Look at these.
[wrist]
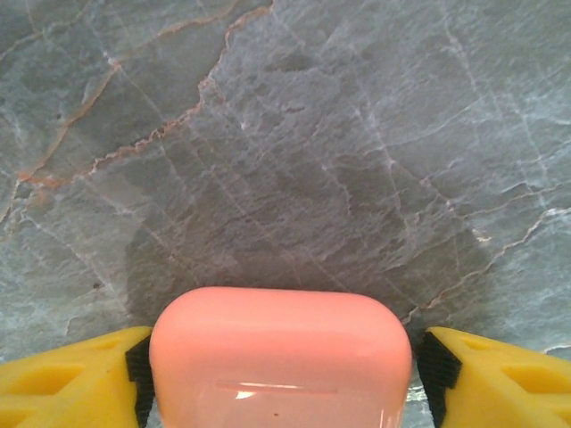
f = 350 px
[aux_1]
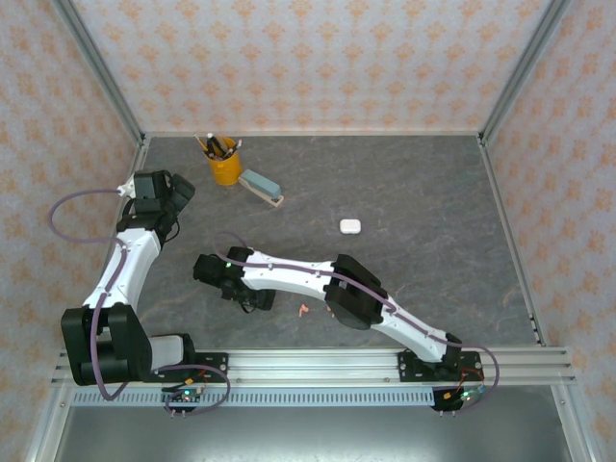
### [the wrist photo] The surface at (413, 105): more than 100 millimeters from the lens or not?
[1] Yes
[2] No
2

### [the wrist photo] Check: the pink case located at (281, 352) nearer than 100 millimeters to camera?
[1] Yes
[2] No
1

